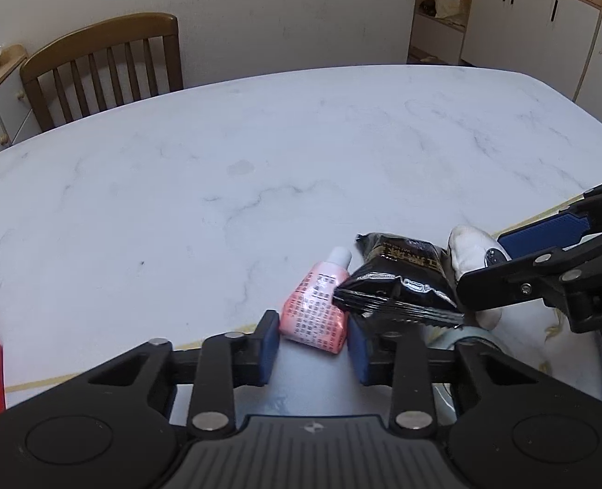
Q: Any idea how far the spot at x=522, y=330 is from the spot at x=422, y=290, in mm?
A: 88 millimeters
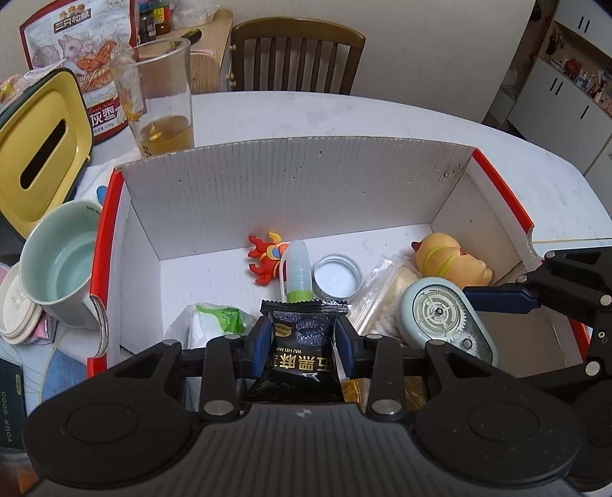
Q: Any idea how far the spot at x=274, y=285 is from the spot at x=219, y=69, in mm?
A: 376 millimeters
